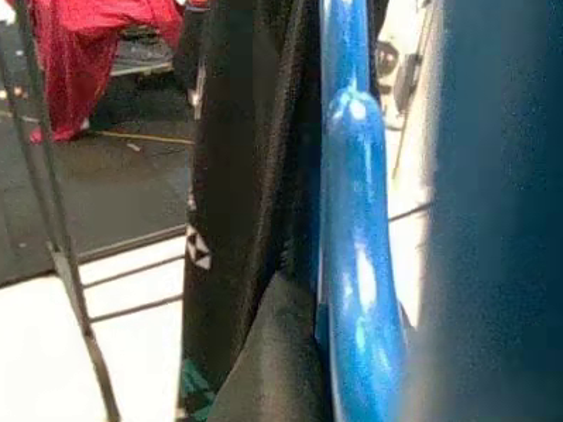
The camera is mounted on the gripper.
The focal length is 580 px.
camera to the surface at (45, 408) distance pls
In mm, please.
1011 mm

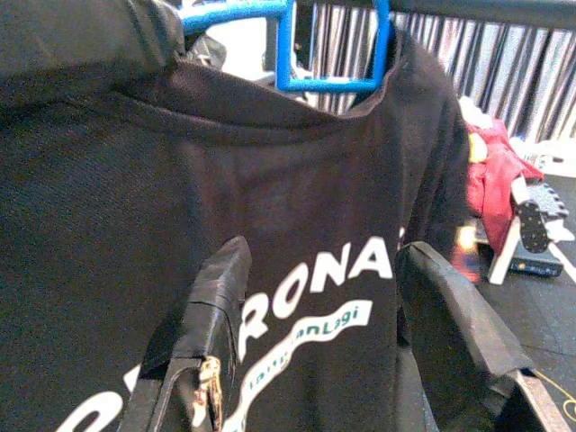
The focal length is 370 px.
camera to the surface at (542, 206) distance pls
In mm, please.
996 mm

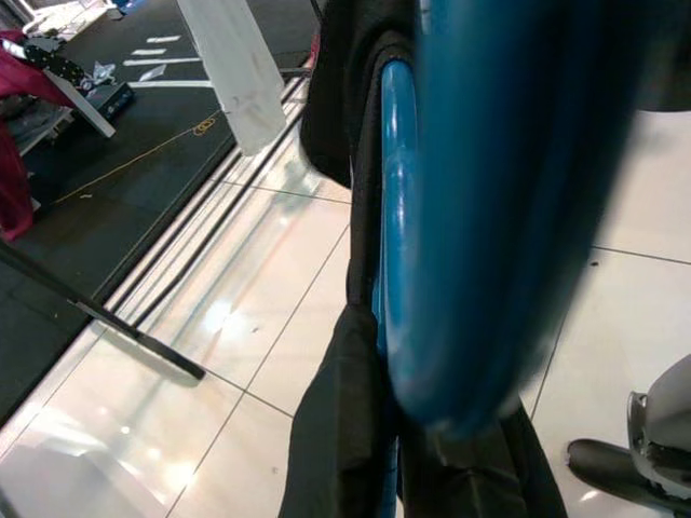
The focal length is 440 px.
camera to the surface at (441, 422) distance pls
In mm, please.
76 mm

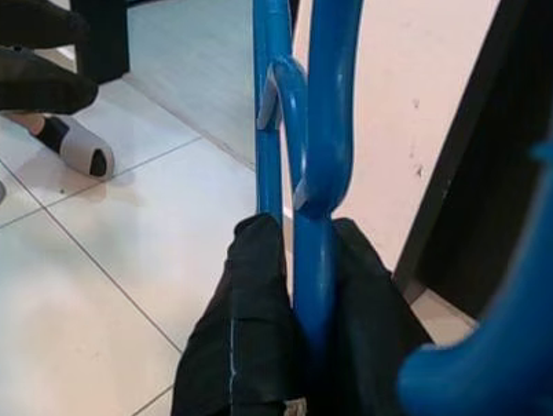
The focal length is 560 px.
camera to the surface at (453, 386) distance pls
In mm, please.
69 mm

